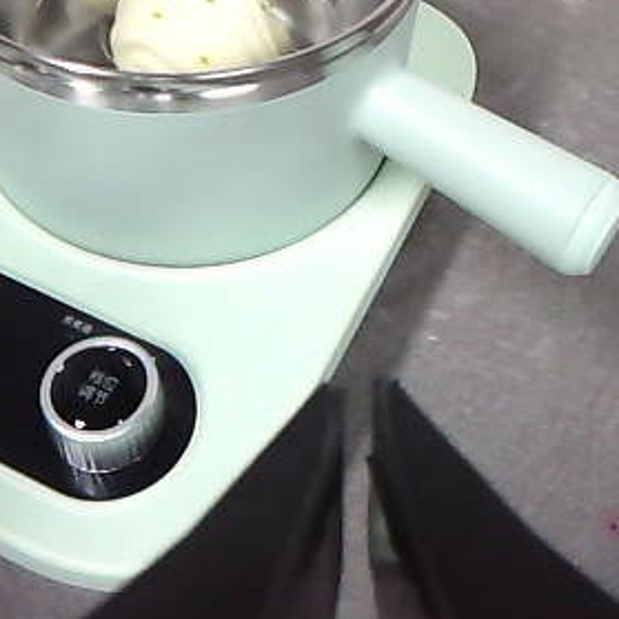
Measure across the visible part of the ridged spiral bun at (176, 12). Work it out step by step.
Actual size: about 5.0 cm
Opposite edges: (116, 12), (276, 12)
Size in pixels = 276 - 116 = 160 px
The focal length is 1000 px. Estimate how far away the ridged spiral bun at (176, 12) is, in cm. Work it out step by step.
Distance = focal length * actual size / size in pixels = 1000 * 5.0 / 160 = 31.2 cm
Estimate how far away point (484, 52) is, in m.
0.483
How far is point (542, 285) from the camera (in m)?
0.404
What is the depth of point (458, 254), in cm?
41.0
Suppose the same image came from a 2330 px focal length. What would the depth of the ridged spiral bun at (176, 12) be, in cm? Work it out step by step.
Distance = focal length * actual size / size in pixels = 2330 * 5.0 / 160 = 72.8 cm
